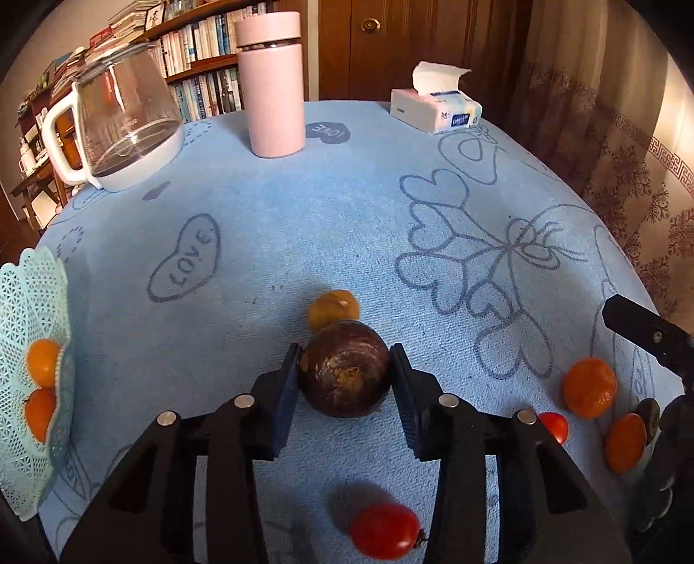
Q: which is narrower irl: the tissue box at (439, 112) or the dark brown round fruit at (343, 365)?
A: the dark brown round fruit
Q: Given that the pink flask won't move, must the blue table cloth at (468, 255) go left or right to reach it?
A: left
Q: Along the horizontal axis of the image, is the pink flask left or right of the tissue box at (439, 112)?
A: left
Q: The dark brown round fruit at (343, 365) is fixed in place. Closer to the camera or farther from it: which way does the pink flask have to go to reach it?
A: closer
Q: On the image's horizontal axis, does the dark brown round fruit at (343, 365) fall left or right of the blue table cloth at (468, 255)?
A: left
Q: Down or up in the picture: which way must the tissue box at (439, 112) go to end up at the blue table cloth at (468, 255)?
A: down
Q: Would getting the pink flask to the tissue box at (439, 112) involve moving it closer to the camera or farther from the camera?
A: farther
